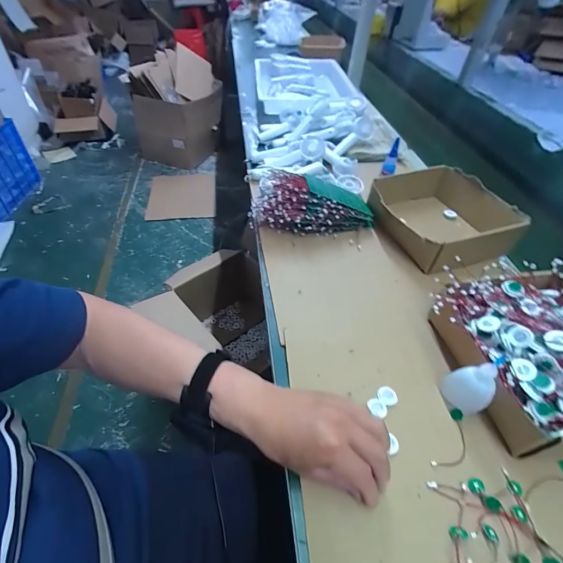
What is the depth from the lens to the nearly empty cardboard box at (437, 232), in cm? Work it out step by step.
Opposite edges: (375, 219), (530, 219)
Physical size across the line of sight ≈ 28.7 cm
Size in pixels = 530 − 375 = 155 px
Focal length ≈ 330 px
Distance = focal length × physical size / size in pixels = 330 × 28.7 / 155 = 61.1 cm
